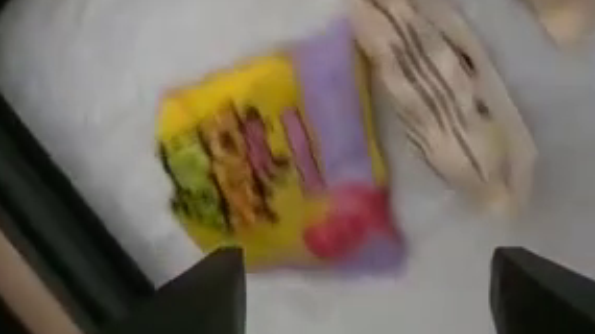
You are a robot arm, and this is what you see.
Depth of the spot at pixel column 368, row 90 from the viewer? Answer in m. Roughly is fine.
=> About 0.18 m from the camera.
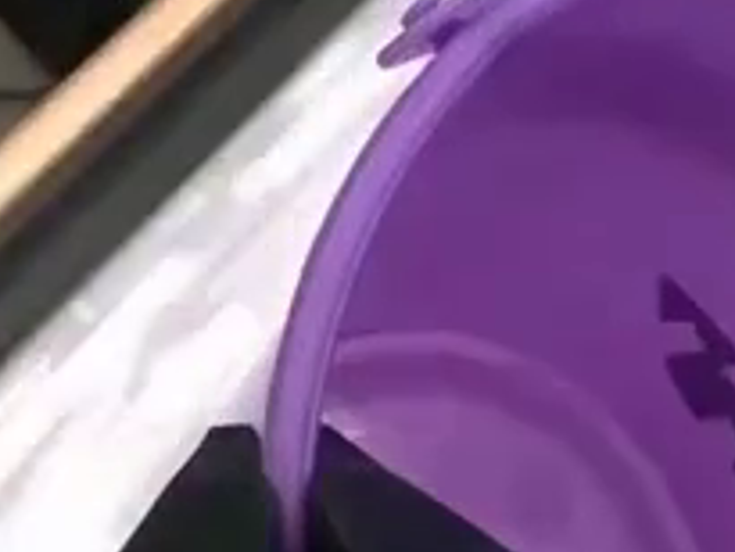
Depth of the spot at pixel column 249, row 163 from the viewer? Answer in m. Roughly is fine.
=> About 0.26 m from the camera.
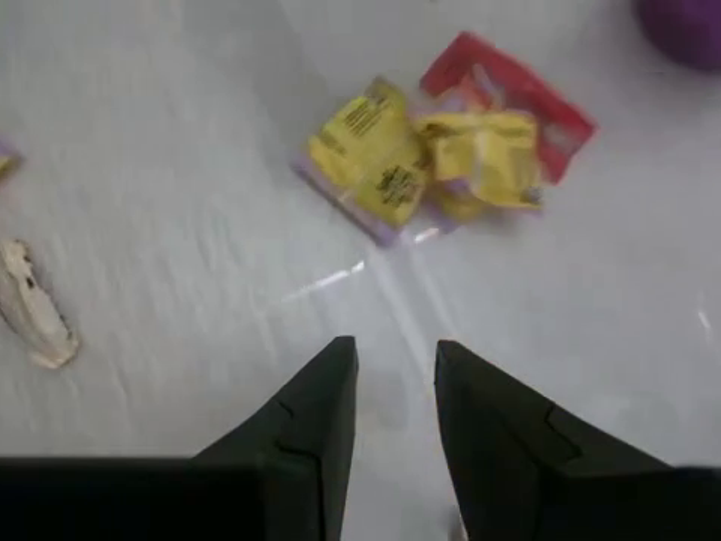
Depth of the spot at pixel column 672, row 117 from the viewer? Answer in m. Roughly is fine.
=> About 0.33 m from the camera.
